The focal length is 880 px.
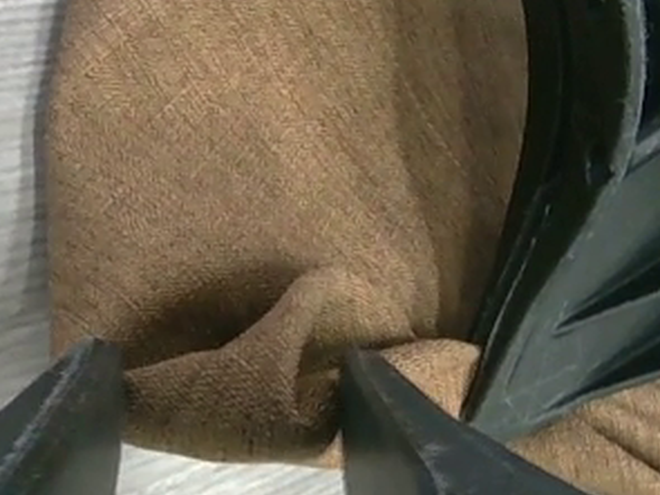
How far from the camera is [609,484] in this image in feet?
0.826

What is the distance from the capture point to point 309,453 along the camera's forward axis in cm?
17.0

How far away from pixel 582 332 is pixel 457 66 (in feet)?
0.251

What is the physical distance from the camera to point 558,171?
0.688 feet

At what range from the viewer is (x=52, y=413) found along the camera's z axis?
0.344 ft

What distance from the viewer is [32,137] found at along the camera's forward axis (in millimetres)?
174

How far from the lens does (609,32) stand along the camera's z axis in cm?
16.9

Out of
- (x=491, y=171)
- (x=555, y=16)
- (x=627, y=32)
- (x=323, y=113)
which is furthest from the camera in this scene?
(x=491, y=171)

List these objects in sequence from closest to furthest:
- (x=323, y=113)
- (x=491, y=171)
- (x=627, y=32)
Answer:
(x=627, y=32) → (x=323, y=113) → (x=491, y=171)

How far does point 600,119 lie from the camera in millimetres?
185

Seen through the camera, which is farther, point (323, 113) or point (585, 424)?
point (585, 424)

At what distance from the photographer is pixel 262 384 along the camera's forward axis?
0.538ft

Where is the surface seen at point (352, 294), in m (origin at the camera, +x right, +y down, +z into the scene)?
(0.005, 0.011, 0.210)

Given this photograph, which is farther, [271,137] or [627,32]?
[271,137]

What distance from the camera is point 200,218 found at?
19.2 centimetres

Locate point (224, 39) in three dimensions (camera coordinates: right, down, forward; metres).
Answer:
(-0.024, -0.046, 0.195)

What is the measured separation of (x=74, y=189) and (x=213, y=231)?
3.2cm

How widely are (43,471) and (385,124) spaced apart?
0.503ft

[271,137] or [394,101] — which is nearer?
[271,137]

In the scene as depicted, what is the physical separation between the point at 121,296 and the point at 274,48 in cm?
6.8

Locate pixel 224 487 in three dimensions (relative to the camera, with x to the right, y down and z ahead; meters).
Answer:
(-0.025, 0.056, 0.205)

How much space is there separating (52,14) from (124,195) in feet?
0.130
